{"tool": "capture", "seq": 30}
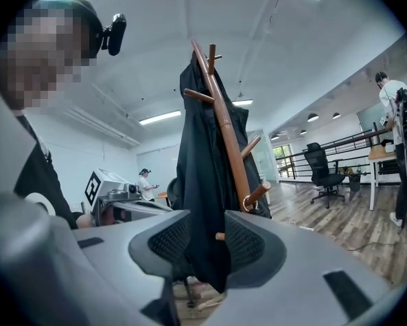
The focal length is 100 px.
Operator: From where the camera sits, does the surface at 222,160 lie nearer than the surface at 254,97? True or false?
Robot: True
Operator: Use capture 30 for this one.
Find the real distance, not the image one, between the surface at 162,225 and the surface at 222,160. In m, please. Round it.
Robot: About 0.2 m
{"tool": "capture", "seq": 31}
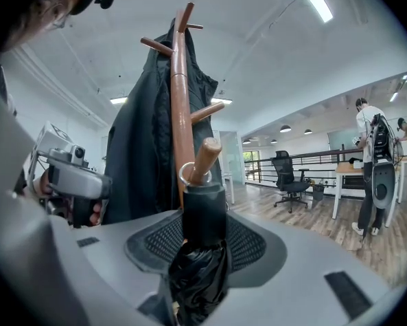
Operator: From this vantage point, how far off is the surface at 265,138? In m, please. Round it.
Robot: About 4.3 m
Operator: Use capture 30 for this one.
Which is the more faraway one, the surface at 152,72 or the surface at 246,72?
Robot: The surface at 246,72
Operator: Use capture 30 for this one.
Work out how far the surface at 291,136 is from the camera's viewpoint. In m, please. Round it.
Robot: About 3.6 m
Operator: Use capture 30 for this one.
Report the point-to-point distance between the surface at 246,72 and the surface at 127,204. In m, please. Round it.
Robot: About 3.9 m
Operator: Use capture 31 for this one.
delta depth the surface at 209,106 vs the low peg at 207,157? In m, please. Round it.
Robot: About 0.1 m
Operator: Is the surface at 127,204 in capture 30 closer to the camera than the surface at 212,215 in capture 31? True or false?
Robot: False
